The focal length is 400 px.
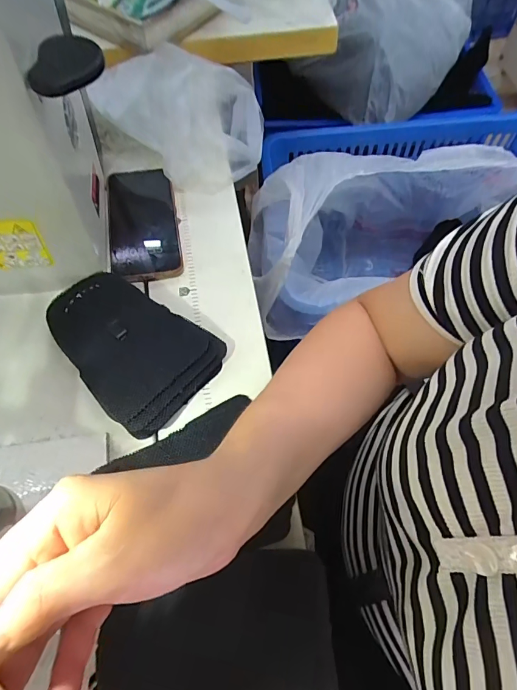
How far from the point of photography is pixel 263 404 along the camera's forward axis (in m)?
0.237

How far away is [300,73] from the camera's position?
0.991m

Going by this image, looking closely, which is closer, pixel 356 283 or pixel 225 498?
pixel 225 498

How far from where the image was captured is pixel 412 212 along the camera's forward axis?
929 millimetres

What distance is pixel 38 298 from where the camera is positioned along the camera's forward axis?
413 mm

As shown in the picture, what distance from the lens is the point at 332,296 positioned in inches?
24.58

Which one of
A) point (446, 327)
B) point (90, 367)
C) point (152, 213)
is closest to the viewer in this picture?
point (446, 327)

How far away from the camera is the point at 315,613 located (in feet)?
0.955

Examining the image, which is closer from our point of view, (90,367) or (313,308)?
(90,367)

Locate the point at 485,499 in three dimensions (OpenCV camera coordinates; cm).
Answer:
(10.8, 7.4, 19.2)

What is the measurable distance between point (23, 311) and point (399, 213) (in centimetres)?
80.5

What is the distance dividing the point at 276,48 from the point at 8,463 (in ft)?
2.041

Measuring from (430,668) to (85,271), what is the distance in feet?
1.317

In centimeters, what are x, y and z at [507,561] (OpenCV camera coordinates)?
(11.2, 9.8, 18.2)

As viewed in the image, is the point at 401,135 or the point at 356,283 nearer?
the point at 356,283

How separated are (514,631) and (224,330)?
1.024 feet

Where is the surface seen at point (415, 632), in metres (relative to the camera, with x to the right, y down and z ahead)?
(0.083, 0.151, 0.213)

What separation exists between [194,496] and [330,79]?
1.076 metres

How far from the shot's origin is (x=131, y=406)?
1.136ft

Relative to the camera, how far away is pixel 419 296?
0.872 feet

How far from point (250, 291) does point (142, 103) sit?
0.245 m

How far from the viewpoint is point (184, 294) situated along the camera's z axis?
0.432m

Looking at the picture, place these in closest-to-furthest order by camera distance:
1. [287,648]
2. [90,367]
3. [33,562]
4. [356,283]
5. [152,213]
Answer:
[33,562], [287,648], [90,367], [152,213], [356,283]
